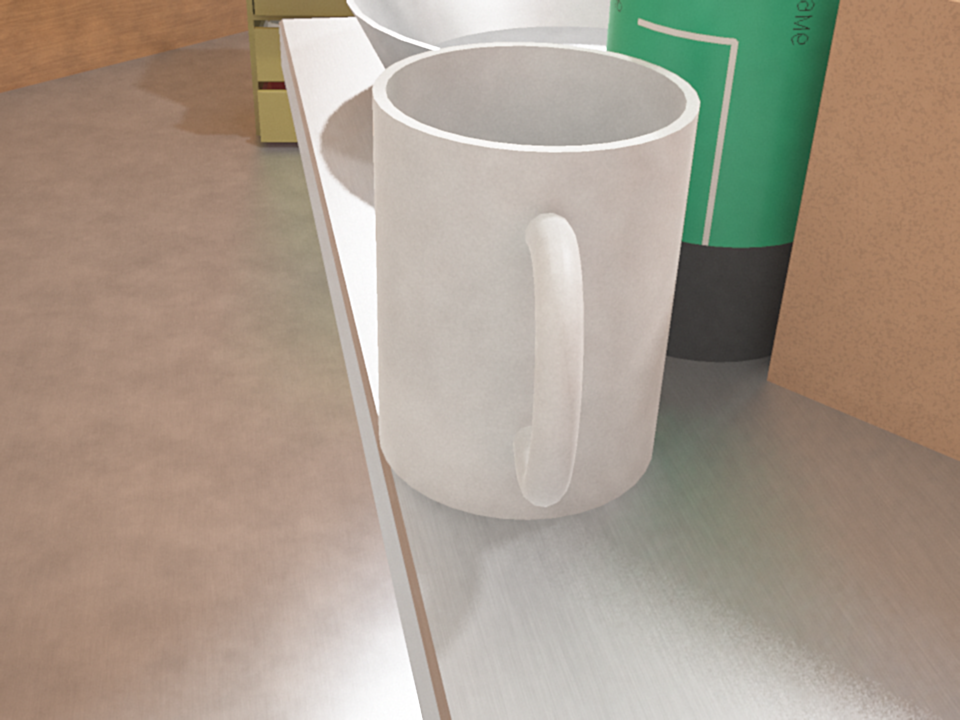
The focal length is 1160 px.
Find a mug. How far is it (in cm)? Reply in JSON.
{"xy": [483, 275], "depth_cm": 25.9}
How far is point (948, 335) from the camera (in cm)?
30.9
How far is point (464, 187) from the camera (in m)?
0.249
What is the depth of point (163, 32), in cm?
274.3
